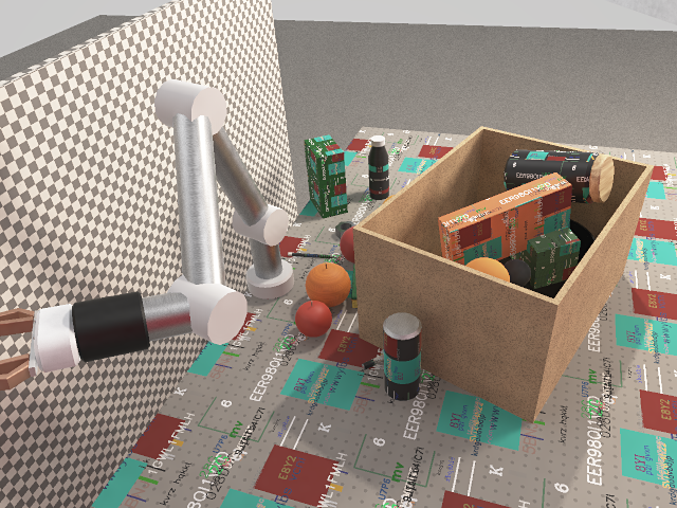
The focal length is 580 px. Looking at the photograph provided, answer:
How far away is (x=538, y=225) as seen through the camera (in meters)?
0.859

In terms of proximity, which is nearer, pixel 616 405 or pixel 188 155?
pixel 188 155

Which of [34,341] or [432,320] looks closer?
[34,341]

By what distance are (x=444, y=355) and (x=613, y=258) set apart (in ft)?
1.007

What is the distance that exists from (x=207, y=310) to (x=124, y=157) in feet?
1.789

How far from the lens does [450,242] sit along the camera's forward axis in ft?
2.713

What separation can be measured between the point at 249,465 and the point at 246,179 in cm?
42.0

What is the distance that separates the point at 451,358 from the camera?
0.848 meters

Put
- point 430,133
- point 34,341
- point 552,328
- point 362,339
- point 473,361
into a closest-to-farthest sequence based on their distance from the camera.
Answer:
1. point 34,341
2. point 552,328
3. point 473,361
4. point 362,339
5. point 430,133

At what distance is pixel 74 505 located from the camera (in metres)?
1.084

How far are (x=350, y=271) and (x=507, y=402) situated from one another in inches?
15.85

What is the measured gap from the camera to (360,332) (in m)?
0.959

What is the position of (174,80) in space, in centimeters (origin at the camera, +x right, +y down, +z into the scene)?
(-22.6, -23.8, 80.0)

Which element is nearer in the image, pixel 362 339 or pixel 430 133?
pixel 362 339

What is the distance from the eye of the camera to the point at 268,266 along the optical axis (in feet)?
3.397

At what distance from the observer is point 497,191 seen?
112.2 centimetres

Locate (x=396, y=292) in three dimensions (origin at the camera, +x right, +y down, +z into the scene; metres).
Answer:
(0.084, 0.056, 0.850)

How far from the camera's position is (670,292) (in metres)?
1.008

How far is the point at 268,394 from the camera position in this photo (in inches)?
34.78

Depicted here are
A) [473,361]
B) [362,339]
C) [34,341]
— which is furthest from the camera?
[362,339]

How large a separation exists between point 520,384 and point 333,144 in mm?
650

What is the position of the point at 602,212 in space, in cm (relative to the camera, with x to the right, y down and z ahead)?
(45.8, -7.3, 101.0)

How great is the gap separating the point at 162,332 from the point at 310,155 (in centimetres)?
65.4
